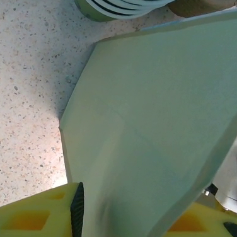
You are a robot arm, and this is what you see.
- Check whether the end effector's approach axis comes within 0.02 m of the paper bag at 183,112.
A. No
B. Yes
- A
